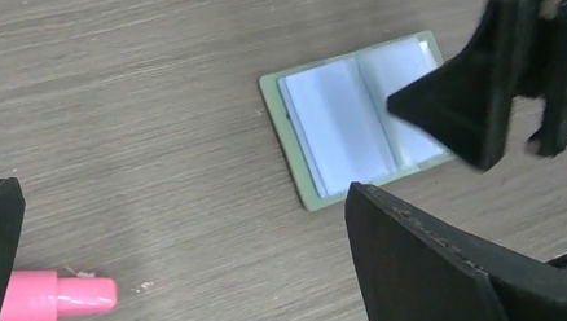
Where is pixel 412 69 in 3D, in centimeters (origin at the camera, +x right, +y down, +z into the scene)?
(9.9, -7.3, 46.0)

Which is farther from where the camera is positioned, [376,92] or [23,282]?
[376,92]

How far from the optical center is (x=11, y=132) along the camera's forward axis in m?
0.340

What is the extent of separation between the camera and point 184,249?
1.224 ft

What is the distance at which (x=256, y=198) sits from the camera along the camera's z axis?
0.399 metres

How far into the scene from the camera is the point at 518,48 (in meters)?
0.278

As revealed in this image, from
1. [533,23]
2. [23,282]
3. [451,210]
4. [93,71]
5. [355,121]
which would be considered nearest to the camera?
[533,23]

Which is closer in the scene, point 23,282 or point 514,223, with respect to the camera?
point 23,282

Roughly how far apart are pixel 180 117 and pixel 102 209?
0.083m

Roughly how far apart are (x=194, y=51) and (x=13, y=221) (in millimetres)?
281

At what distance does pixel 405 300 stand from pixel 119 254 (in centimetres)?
27.5

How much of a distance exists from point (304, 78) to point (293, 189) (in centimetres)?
8.3

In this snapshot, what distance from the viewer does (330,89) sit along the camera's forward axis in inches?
16.78

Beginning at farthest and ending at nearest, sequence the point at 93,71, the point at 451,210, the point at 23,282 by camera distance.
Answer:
the point at 451,210 → the point at 93,71 → the point at 23,282

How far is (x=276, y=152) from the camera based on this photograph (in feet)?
1.350

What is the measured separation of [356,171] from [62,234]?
21.1 centimetres

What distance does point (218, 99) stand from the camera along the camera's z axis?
40.0cm

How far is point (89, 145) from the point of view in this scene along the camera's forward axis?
1.180ft

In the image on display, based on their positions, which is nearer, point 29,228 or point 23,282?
point 23,282

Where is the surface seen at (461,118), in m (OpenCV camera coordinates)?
(0.096, -0.024, 0.326)

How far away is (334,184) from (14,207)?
298 mm

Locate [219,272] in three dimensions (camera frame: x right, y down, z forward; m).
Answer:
(-0.044, 0.075, 0.380)

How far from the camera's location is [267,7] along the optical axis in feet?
1.409
